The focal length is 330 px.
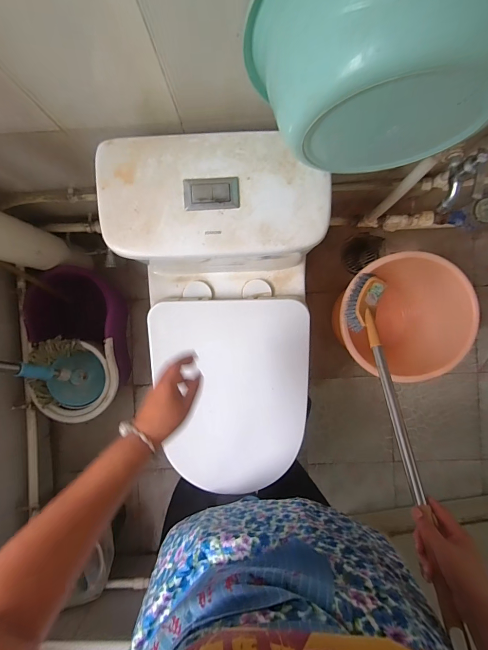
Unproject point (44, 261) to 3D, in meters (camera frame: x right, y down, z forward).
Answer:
(-0.552, -0.175, 0.922)

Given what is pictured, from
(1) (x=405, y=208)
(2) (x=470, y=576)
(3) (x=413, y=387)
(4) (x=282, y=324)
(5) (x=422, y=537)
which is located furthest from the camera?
(3) (x=413, y=387)

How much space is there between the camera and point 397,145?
0.40 m

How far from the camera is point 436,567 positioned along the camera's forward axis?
432 mm

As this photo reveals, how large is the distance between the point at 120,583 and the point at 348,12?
4.470ft

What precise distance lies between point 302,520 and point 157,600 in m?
0.25

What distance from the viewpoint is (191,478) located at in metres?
0.76

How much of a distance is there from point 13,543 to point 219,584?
213mm

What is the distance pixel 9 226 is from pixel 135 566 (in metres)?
1.11

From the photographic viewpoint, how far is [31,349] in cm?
95.0

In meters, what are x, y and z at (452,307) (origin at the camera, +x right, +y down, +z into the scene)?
(0.558, -0.045, 0.892)

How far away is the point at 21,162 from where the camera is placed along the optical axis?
67.5cm

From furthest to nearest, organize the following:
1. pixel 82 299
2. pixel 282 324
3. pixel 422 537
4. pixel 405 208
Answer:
pixel 82 299 > pixel 405 208 > pixel 282 324 > pixel 422 537

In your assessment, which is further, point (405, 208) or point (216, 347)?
point (405, 208)

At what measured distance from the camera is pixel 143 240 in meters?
0.52

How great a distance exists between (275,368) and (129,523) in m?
0.83

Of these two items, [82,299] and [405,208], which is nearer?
[405,208]

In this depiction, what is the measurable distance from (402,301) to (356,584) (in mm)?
821

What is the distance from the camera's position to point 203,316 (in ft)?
2.46

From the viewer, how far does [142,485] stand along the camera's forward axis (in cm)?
116.8

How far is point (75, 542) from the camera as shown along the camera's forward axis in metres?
0.32

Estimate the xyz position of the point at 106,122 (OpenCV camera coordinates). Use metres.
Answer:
(-0.220, -0.322, 0.531)

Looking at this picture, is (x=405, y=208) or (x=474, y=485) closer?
(x=405, y=208)
